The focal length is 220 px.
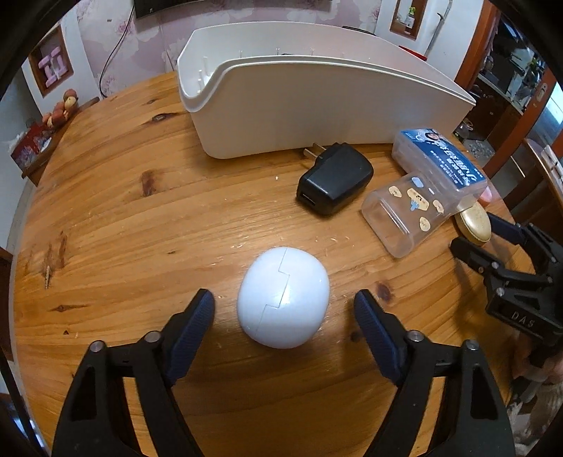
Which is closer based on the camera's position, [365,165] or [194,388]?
[194,388]

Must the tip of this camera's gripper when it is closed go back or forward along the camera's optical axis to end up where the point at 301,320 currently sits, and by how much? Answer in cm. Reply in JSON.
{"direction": "back", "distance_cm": 3.3}

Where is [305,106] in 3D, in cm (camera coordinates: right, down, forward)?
(1.6, -8.9, 13.0)

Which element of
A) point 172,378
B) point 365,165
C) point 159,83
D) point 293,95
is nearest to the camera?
point 172,378

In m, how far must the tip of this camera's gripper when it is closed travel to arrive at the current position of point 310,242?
0.036

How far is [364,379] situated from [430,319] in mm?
62

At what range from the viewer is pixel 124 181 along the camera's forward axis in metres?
0.152

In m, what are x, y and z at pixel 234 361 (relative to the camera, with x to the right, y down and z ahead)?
(-0.026, 0.068, 0.102)

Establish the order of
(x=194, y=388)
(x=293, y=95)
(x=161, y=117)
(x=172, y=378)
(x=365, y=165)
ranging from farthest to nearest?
1. (x=161, y=117)
2. (x=365, y=165)
3. (x=293, y=95)
4. (x=194, y=388)
5. (x=172, y=378)

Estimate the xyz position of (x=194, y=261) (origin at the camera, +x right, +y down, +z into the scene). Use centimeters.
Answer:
(-5.5, 1.6, 12.6)

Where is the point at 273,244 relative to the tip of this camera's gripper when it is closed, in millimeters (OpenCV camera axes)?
(-5, -29, 4)

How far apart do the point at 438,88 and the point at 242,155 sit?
0.604ft

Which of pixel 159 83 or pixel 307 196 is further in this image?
pixel 159 83

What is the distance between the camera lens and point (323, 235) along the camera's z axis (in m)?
0.140

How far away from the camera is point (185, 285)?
11.9 centimetres

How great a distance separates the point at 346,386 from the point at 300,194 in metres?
0.124

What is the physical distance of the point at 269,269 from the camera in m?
0.105

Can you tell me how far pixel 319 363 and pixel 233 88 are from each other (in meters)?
0.164

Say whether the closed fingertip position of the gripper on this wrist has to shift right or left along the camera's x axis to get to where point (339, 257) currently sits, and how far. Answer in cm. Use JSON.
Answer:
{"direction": "right", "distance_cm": 3.6}

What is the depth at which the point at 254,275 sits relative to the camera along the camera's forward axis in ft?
0.340

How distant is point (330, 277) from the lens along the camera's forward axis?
12.8cm

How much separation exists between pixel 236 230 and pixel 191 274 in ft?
0.132

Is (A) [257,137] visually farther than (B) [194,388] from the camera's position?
Yes

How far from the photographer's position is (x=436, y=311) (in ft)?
0.389

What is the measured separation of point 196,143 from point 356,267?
6.70 inches

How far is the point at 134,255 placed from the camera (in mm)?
124

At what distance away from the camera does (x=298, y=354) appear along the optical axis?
10.6 centimetres
